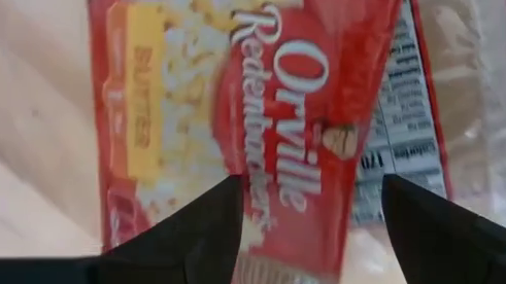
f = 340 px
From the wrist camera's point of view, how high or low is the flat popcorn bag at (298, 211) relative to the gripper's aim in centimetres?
Down 0.7cm
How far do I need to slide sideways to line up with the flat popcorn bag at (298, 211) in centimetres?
Left 0.7cm
